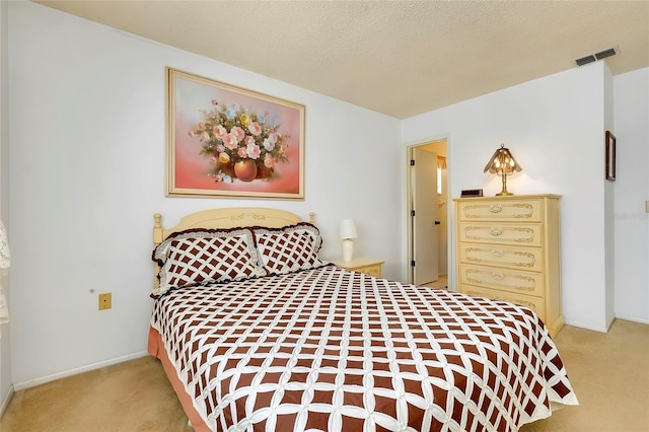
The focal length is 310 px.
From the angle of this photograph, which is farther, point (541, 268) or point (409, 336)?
point (541, 268)

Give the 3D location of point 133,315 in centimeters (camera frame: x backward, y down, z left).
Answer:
(-220, 71, 136)

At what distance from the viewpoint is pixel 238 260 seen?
2205mm

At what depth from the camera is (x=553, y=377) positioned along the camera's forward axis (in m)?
1.44

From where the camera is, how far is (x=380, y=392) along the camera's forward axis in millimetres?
825

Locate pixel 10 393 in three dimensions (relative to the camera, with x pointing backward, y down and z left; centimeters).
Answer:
(-174, 101, 177)

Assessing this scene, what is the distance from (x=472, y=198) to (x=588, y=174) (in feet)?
3.16

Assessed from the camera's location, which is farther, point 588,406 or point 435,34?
point 435,34

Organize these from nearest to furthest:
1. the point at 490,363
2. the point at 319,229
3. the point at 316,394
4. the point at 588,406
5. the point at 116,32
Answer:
the point at 316,394 < the point at 490,363 < the point at 588,406 < the point at 116,32 < the point at 319,229

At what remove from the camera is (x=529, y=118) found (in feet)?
10.1

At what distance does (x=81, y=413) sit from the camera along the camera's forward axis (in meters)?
1.61

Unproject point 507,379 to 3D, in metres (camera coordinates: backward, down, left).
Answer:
(-1.14, 0.60, -0.68)

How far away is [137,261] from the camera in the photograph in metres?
2.22

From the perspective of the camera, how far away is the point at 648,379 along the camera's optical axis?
1.89 m

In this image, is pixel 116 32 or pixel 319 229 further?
pixel 319 229

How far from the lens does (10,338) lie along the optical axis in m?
1.80

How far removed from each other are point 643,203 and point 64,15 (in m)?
4.82

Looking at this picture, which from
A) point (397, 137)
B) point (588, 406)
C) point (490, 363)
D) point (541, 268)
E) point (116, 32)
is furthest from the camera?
point (397, 137)

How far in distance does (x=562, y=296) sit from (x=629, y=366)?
0.89 meters

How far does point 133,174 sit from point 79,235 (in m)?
0.52

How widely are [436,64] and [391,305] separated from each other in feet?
7.14

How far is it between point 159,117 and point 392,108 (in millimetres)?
2607

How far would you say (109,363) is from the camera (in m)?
2.10
